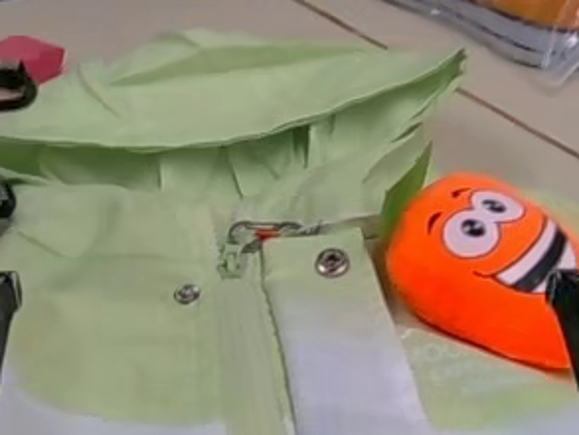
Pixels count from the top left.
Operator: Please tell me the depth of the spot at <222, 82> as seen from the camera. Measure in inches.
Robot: 16.9 in
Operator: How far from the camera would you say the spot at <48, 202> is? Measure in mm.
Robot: 359 mm
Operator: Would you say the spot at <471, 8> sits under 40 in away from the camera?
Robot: yes
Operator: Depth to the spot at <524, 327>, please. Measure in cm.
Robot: 26.6 cm
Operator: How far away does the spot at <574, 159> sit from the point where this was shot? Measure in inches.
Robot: 17.1 in
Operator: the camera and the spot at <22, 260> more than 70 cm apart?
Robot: no
